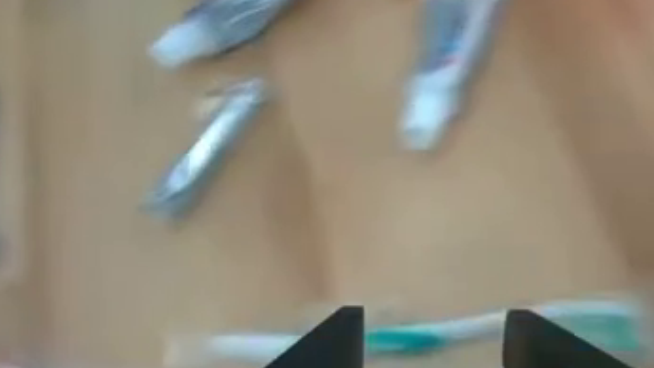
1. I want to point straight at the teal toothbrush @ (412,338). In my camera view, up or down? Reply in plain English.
For pointing at the teal toothbrush @ (412,338), the required shift in the wrist image is down.
